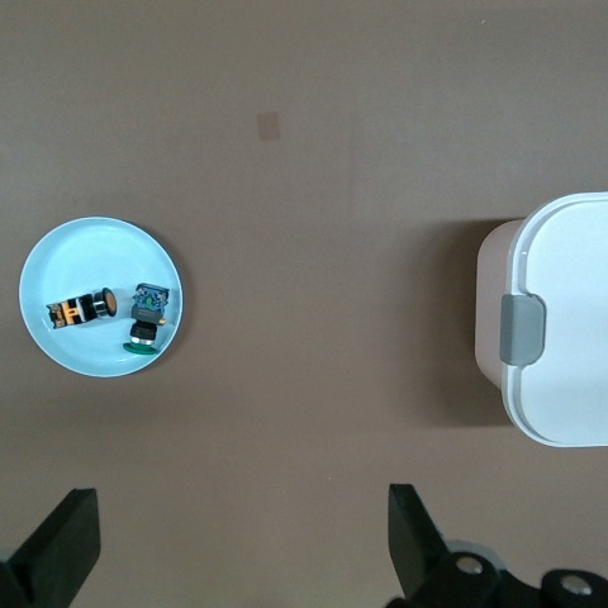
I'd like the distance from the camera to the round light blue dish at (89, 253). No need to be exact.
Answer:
22 in
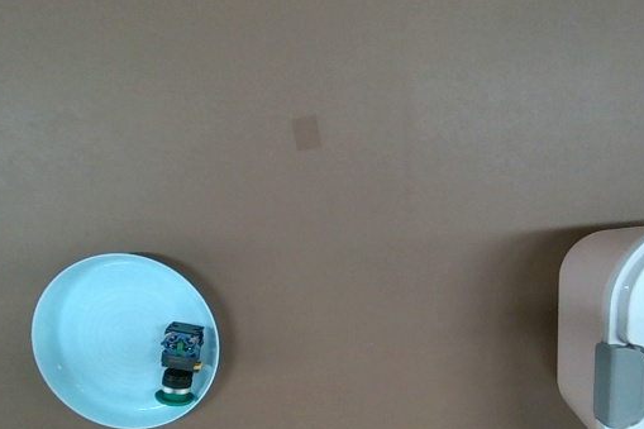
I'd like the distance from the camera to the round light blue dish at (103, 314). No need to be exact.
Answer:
19 in
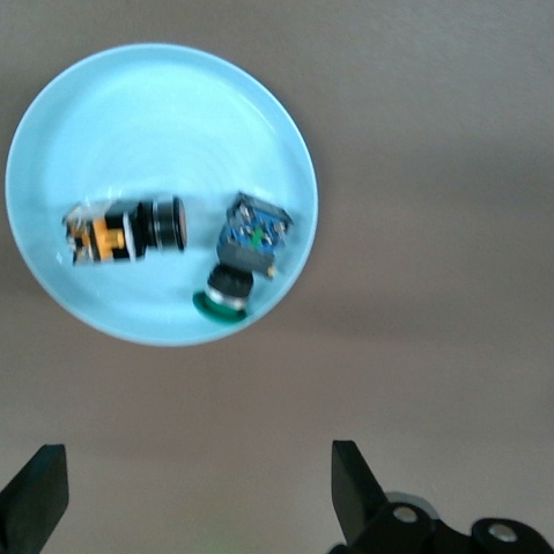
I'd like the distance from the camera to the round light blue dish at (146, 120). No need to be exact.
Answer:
10 in
